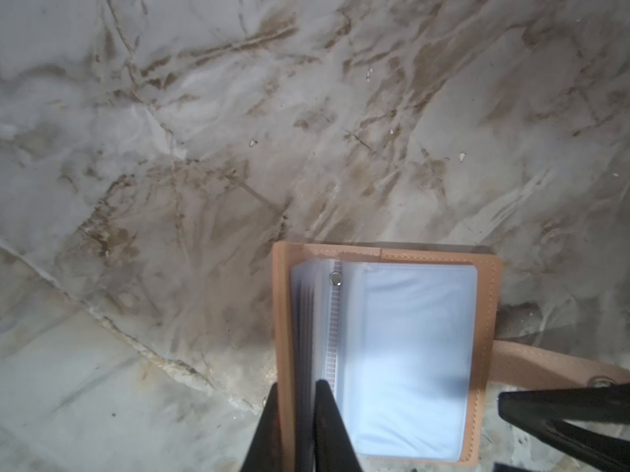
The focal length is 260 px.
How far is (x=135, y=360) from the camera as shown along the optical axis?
13.0cm

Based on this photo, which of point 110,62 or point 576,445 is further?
point 110,62

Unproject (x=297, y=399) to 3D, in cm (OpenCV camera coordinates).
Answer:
(-0.5, 4.4, 7.4)

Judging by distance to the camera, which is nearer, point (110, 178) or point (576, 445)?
point (576, 445)

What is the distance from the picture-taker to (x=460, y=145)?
0.13 meters

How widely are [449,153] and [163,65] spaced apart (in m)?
0.14

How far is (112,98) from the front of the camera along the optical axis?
12.4cm

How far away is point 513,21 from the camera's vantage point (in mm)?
133

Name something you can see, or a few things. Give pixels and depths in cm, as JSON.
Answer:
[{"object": "snap strap", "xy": [531, 364], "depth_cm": 12.7}]

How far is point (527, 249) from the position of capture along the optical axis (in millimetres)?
139

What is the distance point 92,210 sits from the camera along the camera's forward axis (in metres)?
0.12

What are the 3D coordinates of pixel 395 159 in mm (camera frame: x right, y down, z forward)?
(38, -35, 133)

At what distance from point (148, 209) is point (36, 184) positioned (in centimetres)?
5.6

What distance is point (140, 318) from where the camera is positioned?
12.9 cm

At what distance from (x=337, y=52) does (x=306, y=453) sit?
0.15 m

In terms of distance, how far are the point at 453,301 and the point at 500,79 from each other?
0.335 feet

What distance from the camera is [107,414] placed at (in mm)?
130
